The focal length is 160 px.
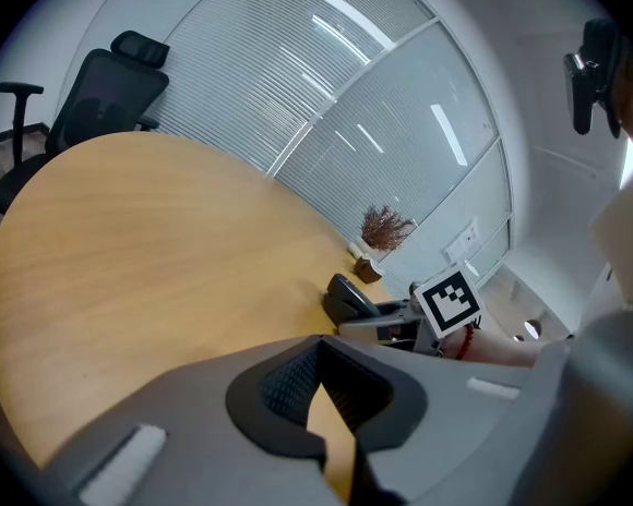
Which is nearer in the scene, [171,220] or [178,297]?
[178,297]

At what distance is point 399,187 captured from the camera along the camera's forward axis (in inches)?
39.91

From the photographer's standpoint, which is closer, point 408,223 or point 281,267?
point 281,267

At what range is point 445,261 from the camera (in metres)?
1.504

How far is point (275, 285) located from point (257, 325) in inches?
3.01

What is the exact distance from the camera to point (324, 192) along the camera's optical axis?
0.978 m

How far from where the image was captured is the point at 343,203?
1.030 meters

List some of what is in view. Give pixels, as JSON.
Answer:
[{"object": "black office chair", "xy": [107, 99]}]

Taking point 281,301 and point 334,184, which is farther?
point 334,184

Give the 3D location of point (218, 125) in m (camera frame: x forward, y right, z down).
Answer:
(0.673, -0.516, -0.668)

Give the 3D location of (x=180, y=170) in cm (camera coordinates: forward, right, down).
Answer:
(25.6, -26.9, -16.4)

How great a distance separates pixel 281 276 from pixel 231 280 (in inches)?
3.36

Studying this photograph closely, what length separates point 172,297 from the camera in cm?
11.7

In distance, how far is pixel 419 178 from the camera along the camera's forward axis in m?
0.992

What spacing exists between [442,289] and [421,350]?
7.9 cm

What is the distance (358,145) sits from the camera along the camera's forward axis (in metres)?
0.846

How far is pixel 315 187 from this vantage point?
952mm

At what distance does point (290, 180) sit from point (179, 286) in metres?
0.904
